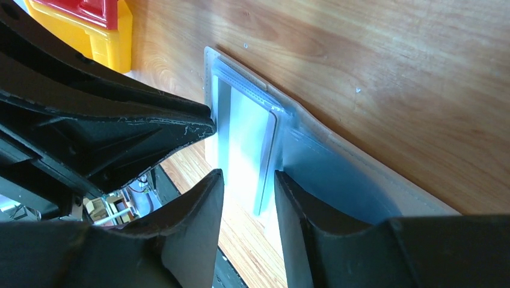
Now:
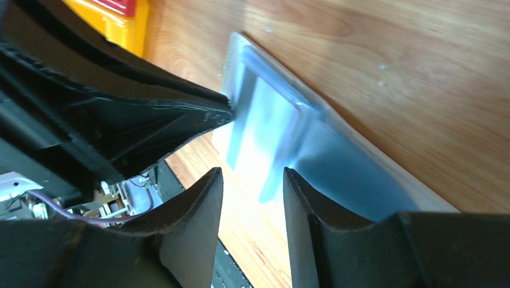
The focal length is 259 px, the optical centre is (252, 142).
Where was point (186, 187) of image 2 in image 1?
[182, 193]
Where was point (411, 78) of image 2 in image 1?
[386, 103]
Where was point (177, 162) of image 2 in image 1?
[173, 169]
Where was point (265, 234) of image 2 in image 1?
[259, 244]
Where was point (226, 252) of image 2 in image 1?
[224, 258]
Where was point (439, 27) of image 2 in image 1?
[410, 53]
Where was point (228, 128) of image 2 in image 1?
[214, 138]
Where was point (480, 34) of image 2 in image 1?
[450, 63]
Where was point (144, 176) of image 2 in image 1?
[143, 181]
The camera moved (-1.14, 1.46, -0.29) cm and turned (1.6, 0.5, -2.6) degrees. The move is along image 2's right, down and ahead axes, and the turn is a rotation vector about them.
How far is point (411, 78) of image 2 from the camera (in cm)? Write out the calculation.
In image 1: (386, 103)
Lens distortion: small
With the camera's turn undone = (386, 103) rotated by (-1.6, -0.5, 2.6) degrees = (384, 117)
Disparity in y = 117 - 78 = 39 px
Pixels from centre = 117 - 142 = -25 px
Depth = (focal length * move down - pixels from centre * move ahead) / disparity = (259 * 1.46 - (-25) * (-0.29)) / 39 = (378.14 - 7.25) / 39 = 370.89 / 39 = 9.5 cm
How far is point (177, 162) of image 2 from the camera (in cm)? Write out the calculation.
In image 1: (173, 169)
Lens distortion: small
With the camera's turn undone = (173, 169) rotated by (-1.6, -0.5, 2.6) degrees = (169, 173)
Disparity in y = 173 - 162 = 11 px
Pixels from centre = 173 - 142 = 31 px
Depth = (focal length * move down - pixels from centre * move ahead) / disparity = (259 * 1.46 - 31 * (-0.29)) / 11 = (378.14 - (-8.99)) / 11 = 387.13 / 11 = 35.2 cm
